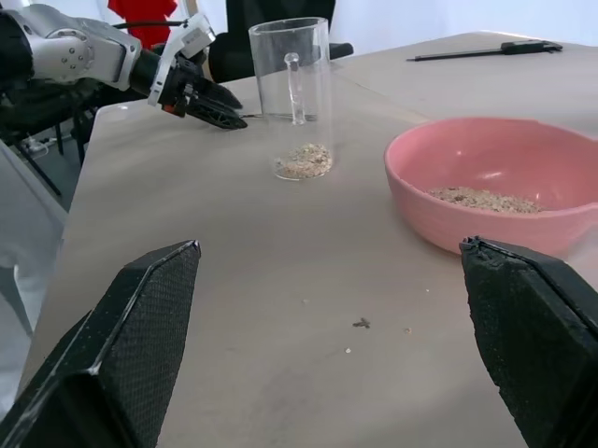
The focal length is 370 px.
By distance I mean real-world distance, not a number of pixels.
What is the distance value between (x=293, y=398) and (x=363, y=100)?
421mm

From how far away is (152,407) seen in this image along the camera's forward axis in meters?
0.07

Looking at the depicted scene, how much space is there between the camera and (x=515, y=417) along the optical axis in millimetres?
74

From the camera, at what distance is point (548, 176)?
25.1 cm

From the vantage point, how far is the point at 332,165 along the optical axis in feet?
1.16

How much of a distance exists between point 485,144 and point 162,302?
0.893 feet

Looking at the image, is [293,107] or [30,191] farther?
[30,191]

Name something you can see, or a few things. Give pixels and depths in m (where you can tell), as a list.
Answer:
- little oatmeal (306, 161): 0.340 m
- table (234, 309)

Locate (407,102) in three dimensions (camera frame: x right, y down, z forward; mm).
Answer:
(141, -156, 475)

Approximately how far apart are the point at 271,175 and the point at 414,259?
6.70 inches

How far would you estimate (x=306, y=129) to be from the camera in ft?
1.06

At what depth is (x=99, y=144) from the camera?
468 mm

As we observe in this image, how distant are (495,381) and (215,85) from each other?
452mm

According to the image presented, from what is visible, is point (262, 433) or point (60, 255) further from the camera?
point (60, 255)

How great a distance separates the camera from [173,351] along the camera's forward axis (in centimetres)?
8.0

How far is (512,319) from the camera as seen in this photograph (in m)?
0.07

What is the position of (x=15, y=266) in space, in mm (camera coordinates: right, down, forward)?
(-526, 82, 668)

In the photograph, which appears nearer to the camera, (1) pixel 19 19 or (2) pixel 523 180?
(2) pixel 523 180
